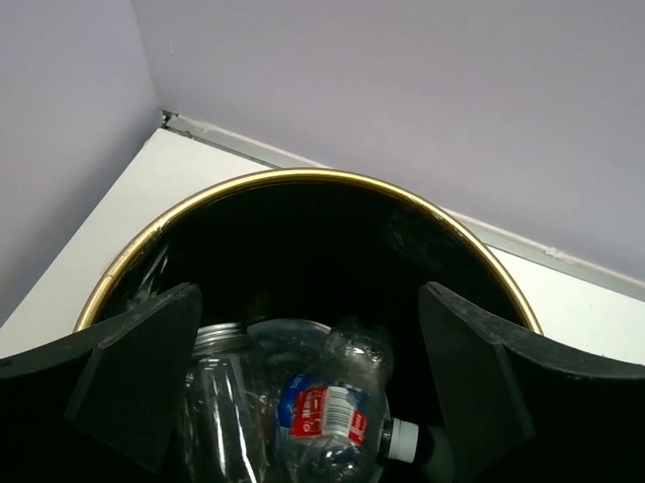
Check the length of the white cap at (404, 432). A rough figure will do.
3 cm
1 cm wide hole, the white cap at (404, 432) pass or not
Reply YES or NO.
NO
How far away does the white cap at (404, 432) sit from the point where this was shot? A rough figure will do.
32 cm
